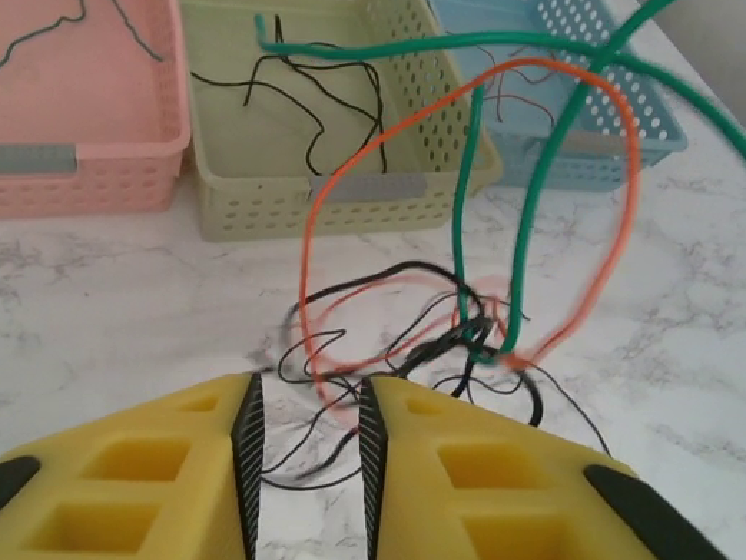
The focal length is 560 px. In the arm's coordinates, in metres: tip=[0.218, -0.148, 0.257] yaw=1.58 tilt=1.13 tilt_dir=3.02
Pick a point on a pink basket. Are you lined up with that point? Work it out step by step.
Pink basket: at (76, 129)
Where the gripper would land if lowered vertically: (190, 546)
Error right in the image ~ -0.122 m
Error up in the image ~ 0.265 m
Image right, in the arm's axes = (cos(yaw), sin(yaw)) = (cos(1.58), sin(1.58)) = (-0.009, 1.000)
Image up, in the arm's axes = (-sin(yaw), cos(yaw)) = (-1.000, -0.009)
Move = error right * image right + error up * image up = -0.122 * (-0.009, 1.000) + 0.265 * (-1.000, -0.009) = (-0.264, -0.124) m
Goal = tip + move = (0.218, -0.148) + (-0.264, -0.124) = (-0.046, -0.272) m
Distance to move = sqrt((-0.264)**2 + (-0.124)**2) = 0.292 m
Lined up (within 0.02 m)? 0.292 >= 0.02, so no
